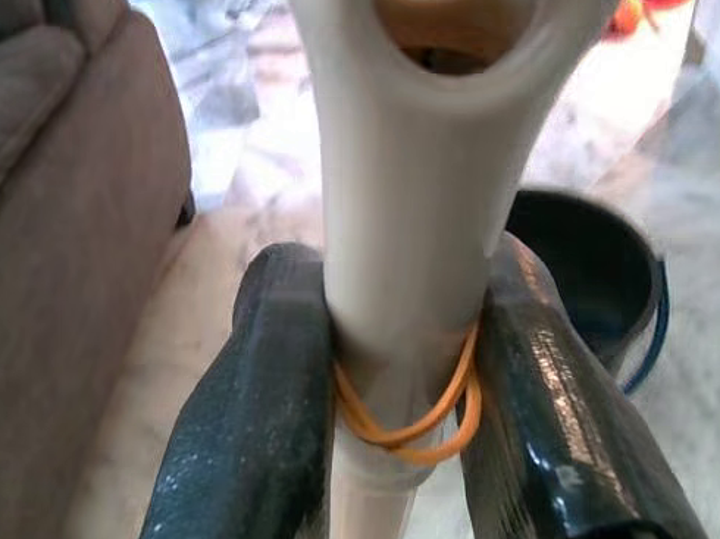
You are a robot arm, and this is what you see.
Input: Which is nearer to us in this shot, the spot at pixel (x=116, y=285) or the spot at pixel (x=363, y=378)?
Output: The spot at pixel (x=363, y=378) is the nearer one.
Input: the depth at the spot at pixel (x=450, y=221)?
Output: 0.063 meters or so.
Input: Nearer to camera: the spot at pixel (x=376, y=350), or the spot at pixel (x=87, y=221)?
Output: The spot at pixel (x=376, y=350), it seems.
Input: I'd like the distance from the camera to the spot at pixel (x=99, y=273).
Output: About 0.852 meters from the camera.
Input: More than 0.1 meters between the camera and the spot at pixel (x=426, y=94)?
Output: No.
